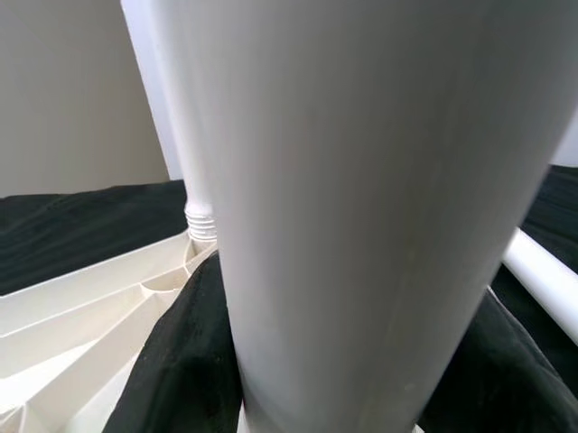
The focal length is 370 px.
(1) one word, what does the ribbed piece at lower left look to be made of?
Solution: plastic
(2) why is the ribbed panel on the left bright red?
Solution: it's not red, it's off-white
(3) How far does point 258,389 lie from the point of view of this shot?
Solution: 0.063 m
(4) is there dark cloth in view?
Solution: yes, black cloth
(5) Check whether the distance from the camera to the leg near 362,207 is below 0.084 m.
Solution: yes
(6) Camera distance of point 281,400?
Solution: 0.061 m
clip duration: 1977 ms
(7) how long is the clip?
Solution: The clip is 1977 ms long.
